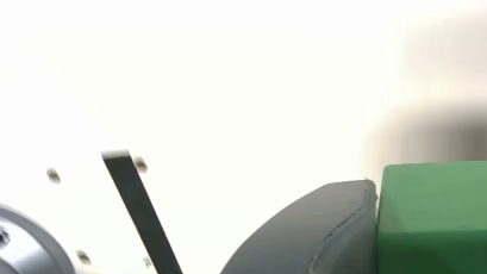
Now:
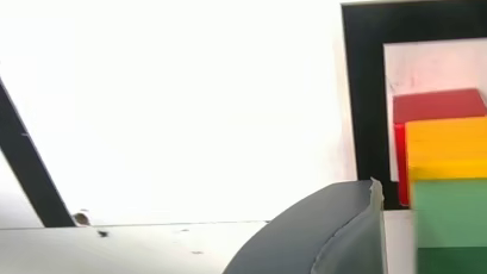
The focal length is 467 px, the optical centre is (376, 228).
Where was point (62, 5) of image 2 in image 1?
[212, 193]
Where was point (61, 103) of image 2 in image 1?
[204, 249]
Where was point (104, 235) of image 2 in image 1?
out of view
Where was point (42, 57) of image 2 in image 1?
[195, 223]
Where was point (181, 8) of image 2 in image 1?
[292, 192]
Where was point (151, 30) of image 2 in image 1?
[270, 205]
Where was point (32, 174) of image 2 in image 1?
out of view
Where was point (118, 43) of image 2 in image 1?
[247, 213]
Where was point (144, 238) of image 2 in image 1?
out of view
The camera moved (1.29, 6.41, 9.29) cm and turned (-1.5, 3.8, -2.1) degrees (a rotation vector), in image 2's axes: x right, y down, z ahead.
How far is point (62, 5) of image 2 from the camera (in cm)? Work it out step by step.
Same point in image 1: (212, 193)
Lens distortion: small
With the camera's turn undone = (212, 193) rotated by (1.5, -3.8, 2.1) degrees = (178, 173)
Parallax in y = 173 - 5 = 168 px
Pixels from centre = 173 - 228 = -55 px
Depth = (focal length * move down - pixels from centre * move ahead) / parallax = (467 * 6.41 - (-55) * 9.29) / 168 = (2993.47 - (-510.95)) / 168 = 3504.42 / 168 = 20.9 cm
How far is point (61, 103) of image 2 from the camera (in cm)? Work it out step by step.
Same point in image 1: (204, 249)
Lens distortion: small
With the camera's turn undone = (204, 249) rotated by (1.5, -3.8, 2.1) degrees = (168, 230)
Parallax in y = 230 - 103 = 127 px
Pixels from centre = 230 - 228 = 2 px
Depth = (focal length * move down - pixels from centre * move ahead) / parallax = (467 * 6.41 - 2 * 9.29) / 127 = (2993.47 - 18.58) / 127 = 2974.89 / 127 = 23.4 cm
